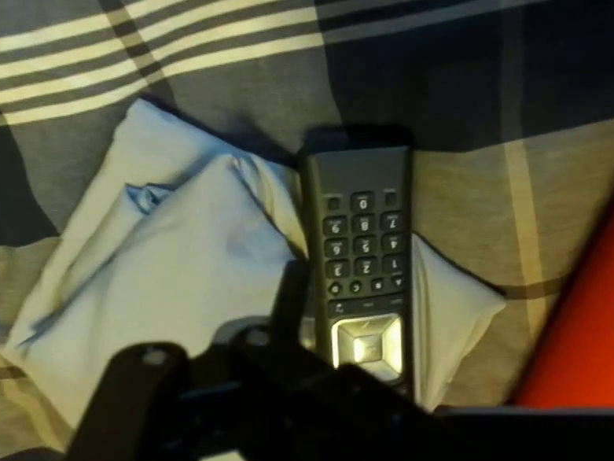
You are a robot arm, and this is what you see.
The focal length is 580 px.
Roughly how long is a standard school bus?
About 11 to 12 metres
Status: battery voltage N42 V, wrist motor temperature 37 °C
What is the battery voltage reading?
N42 V
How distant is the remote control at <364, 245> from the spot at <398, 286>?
2.6 cm.
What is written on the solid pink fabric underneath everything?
The fabric underneath isn't solid pink; it has a checked pattern with dark, tan and pale stripes, and I see no writing on it.
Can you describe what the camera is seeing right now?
A dark remote control, upside down from this view, lies on a crumpled pale cloth, which rests on a checked fabric in dark blue, grey and tan. Part of a bright red-orange object shows at the right edge. Blurry black gripper parts fill the bottom of the view.
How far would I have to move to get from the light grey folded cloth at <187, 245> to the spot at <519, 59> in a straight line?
15.7 cm.
